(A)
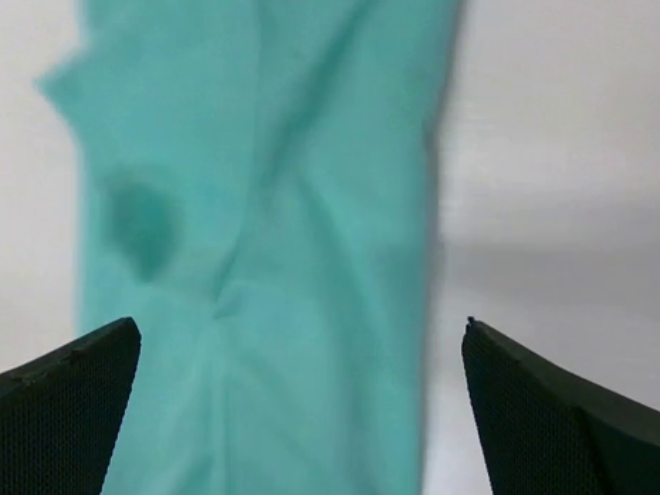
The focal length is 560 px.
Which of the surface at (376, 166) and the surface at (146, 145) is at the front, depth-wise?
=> The surface at (376, 166)
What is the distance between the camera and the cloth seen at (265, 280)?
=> 304mm
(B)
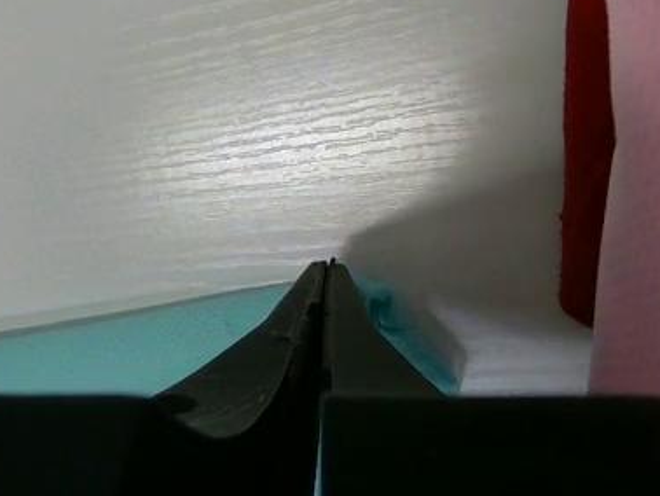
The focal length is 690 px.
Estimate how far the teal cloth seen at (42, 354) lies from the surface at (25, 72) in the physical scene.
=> 80mm
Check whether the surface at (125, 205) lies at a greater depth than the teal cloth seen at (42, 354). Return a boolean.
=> False
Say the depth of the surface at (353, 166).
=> 147mm
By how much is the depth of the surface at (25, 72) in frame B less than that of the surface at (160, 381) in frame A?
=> 162mm
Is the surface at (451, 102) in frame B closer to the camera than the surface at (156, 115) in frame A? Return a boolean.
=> True
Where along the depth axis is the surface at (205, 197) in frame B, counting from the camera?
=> 164mm
